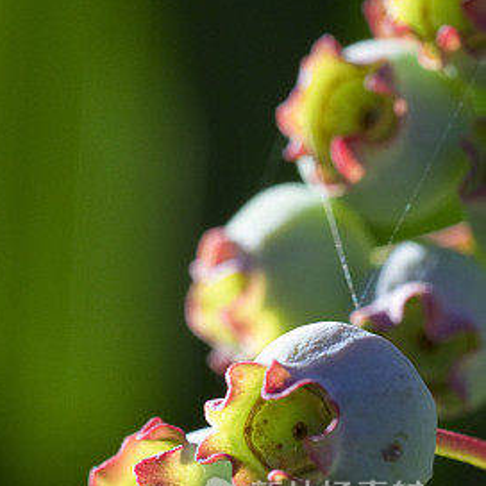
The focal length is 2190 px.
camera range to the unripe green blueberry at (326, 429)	10.0 centimetres
